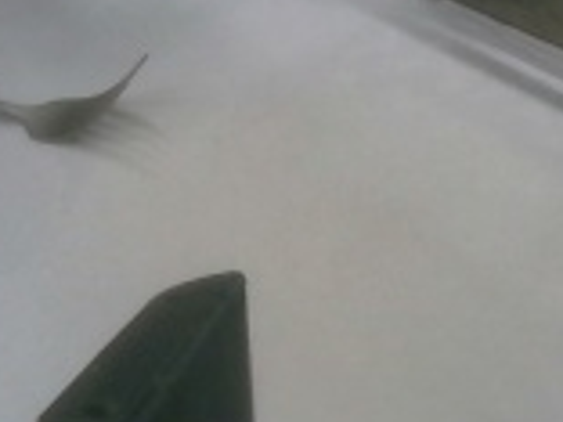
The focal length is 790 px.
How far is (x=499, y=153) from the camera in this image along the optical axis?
24.9 cm

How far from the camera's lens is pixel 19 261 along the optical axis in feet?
0.876

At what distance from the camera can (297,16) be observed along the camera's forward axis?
1.067 ft

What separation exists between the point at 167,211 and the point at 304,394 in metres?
0.087

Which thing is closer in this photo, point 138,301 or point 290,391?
point 290,391

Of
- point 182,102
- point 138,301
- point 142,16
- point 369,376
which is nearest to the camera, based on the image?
point 369,376

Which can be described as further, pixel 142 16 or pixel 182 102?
pixel 142 16

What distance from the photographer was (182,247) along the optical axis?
254mm

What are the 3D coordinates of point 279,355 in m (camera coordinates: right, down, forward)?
(0.000, 0.040, 0.218)

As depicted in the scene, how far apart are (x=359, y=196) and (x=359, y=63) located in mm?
68

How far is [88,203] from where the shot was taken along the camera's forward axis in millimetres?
278

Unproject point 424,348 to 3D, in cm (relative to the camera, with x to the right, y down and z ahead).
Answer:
(3.9, 3.7, 20.7)

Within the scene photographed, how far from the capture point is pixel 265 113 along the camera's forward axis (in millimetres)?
289

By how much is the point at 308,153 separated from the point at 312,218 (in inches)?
1.16

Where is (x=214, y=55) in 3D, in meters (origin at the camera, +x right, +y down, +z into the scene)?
(-0.024, -0.060, 0.320)

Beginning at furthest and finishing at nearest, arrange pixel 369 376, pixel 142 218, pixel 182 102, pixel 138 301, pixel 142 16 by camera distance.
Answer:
1. pixel 142 16
2. pixel 182 102
3. pixel 142 218
4. pixel 138 301
5. pixel 369 376

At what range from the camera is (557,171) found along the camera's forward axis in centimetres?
23.8

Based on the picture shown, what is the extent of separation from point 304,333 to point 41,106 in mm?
157

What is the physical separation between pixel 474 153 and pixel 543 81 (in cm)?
4.2

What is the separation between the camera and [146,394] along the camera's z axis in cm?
7.3

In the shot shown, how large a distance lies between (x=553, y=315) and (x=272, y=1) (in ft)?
0.628

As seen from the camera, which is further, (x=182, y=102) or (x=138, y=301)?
(x=182, y=102)

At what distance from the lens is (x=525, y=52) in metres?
0.280
